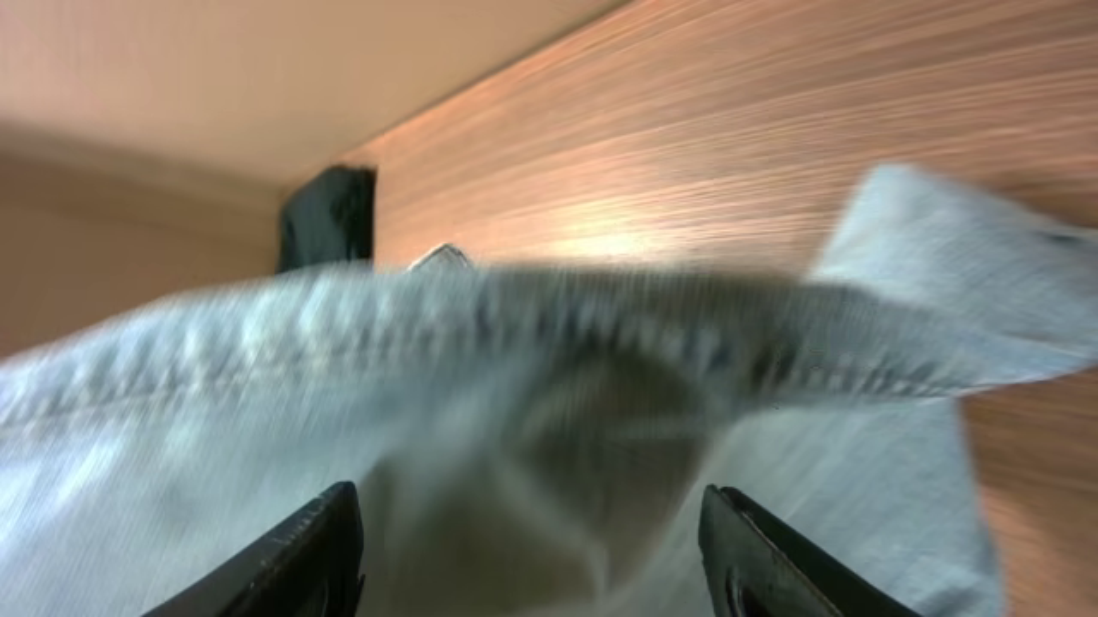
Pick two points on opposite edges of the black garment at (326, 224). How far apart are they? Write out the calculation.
Actual size: about 12.1 cm
Edge pixels: (325, 260), (328, 168)
Size in pixels = sqrt((328 - 325)^2 + (260 - 168)^2) = 92 px
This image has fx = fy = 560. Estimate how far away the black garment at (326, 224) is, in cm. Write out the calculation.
Distance = focal length * actual size / size in pixels = 560 * 12.1 / 92 = 73.7 cm
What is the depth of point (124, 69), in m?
0.548
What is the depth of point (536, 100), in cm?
45.9
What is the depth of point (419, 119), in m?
0.617
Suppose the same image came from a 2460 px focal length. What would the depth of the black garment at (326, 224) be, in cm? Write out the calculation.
Distance = focal length * actual size / size in pixels = 2460 * 12.1 / 92 = 323.5 cm
